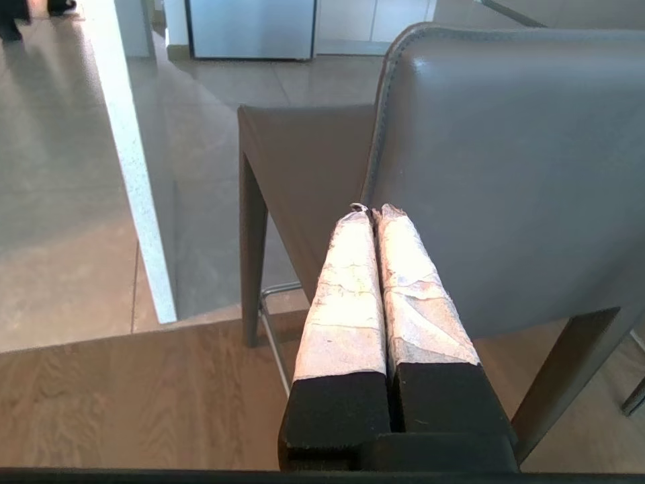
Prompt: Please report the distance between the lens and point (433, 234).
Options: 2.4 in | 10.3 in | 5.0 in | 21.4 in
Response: 10.3 in

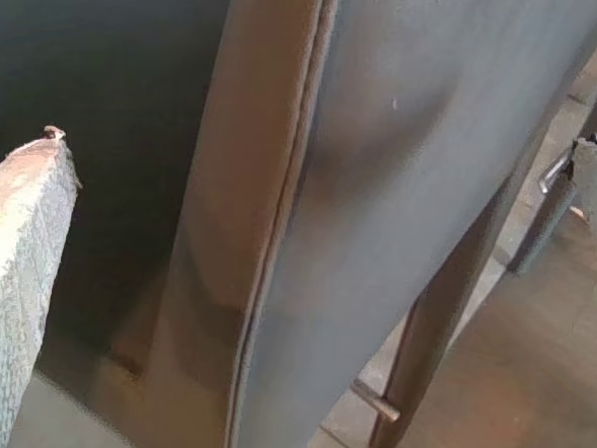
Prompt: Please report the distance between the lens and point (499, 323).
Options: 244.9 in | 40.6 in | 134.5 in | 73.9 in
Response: 40.6 in

